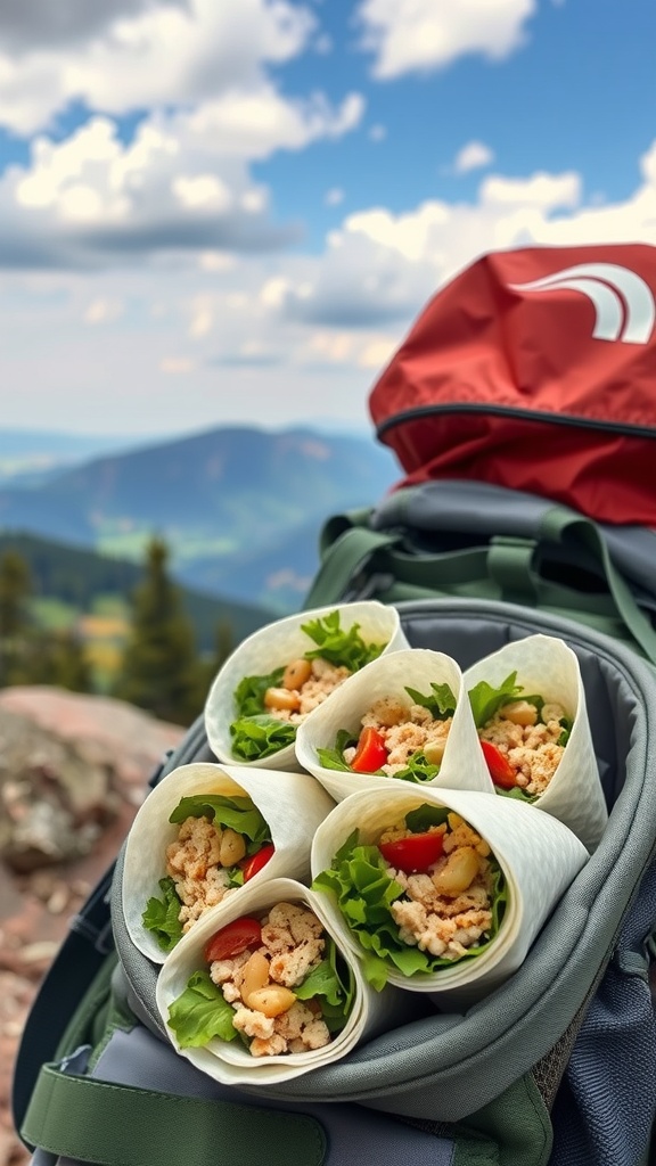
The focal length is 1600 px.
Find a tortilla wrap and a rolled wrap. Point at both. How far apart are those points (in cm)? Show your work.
Tortilla wrap: at (234, 1052), depth ≈ 66.8 cm
Rolled wrap: at (510, 846), depth ≈ 66.2 cm
Offset across the image ≈ 14.4 cm
Depth offset = 66.8 - 66.2 = 0.6 cm
Straight-line distance = √(offset across the image² + depth offset²) = √(14.4² + 0.6²) = 14.4 cm
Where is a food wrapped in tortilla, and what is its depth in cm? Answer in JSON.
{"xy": [269, 988], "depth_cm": 67.0}
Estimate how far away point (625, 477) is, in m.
0.989
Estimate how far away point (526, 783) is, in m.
0.755
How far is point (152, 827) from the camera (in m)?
0.740
